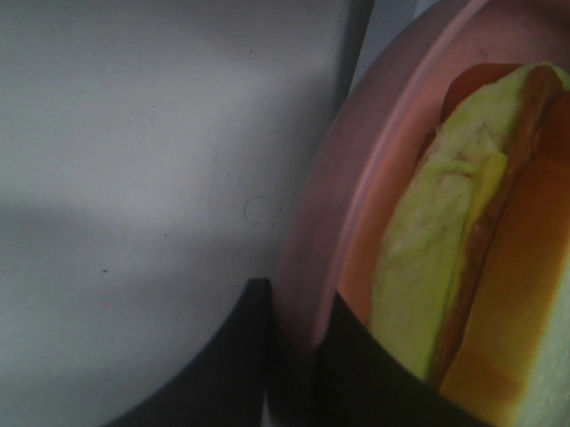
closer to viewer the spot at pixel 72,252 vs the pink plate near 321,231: pink plate near 321,231
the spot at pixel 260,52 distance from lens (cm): 20.6
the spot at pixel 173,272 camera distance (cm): 20.1
